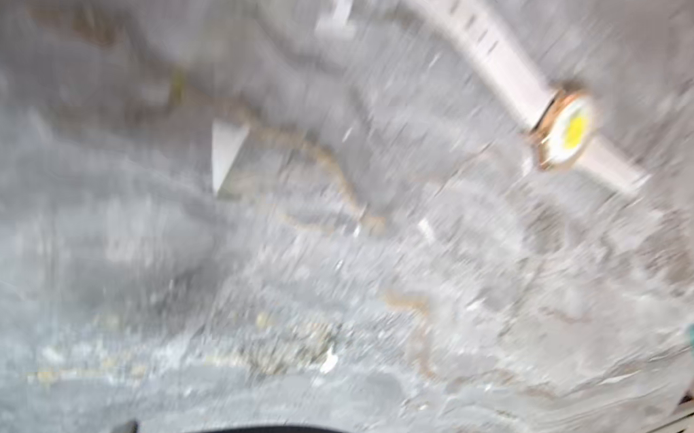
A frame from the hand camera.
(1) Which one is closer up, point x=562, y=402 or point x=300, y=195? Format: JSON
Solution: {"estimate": "point x=300, y=195"}
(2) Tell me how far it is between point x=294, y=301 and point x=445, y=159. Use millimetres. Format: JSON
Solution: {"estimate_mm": 75}
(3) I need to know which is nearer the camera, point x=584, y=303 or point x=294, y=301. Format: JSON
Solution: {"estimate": "point x=294, y=301"}
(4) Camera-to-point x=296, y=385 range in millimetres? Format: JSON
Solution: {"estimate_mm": 186}
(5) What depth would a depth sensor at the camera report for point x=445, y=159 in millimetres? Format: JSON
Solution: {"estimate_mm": 172}
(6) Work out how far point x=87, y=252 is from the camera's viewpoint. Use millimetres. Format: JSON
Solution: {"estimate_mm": 134}
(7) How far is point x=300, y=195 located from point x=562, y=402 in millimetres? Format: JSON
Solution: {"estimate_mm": 268}
